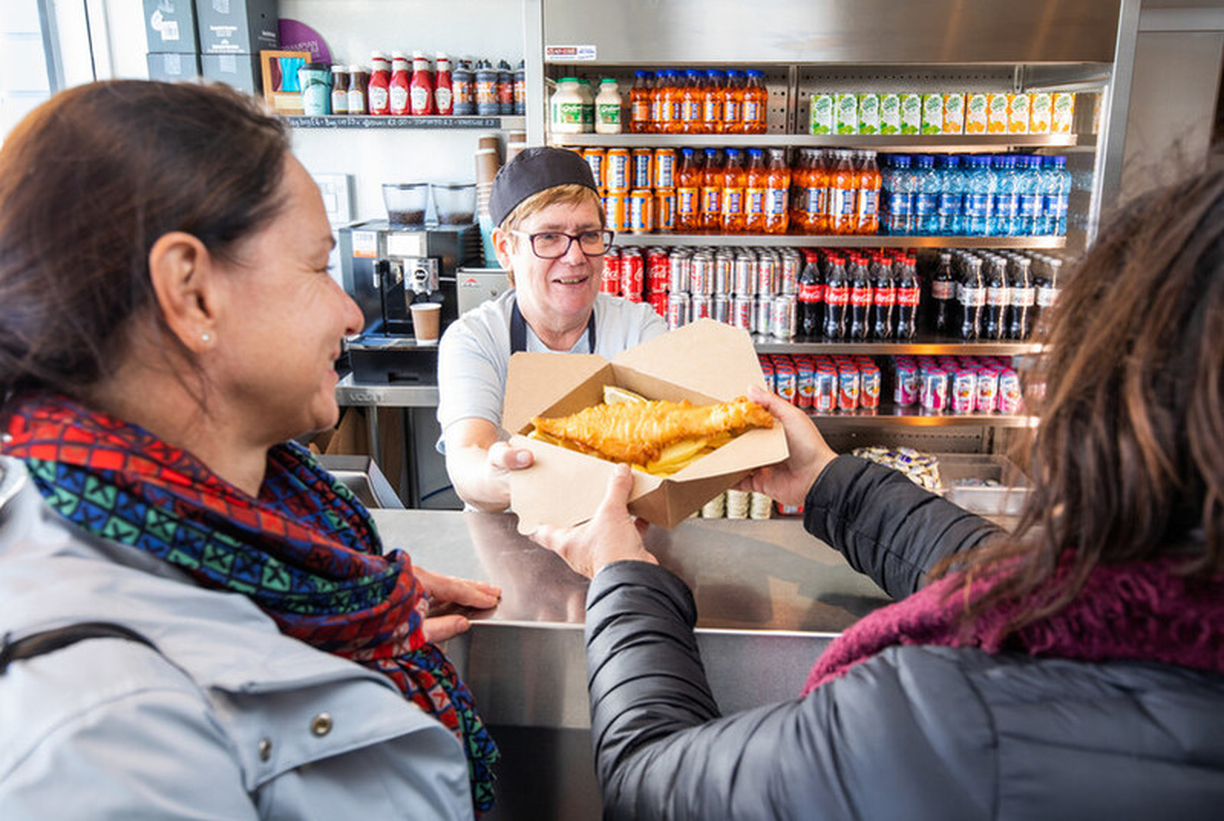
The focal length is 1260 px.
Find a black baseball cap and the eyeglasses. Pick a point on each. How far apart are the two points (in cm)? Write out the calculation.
Black baseball cap: at (536, 178), depth ≈ 195.0 cm
Eyeglasses: at (564, 242), depth ≈ 196.3 cm
Gap across the image ≈ 10.6 cm
Depth gap = 196.3 - 195.0 = 1.3 cm
Straight-line distance = √(gap across the image² + depth gap²) = √(10.6² + 1.3²) = 10.7 cm
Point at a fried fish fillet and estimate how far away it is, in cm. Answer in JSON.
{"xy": [651, 428], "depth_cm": 155.0}
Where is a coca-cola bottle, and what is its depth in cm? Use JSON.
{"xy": [860, 299], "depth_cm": 288.1}
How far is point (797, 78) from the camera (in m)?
2.996
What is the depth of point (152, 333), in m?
1.054
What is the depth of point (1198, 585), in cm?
93.8
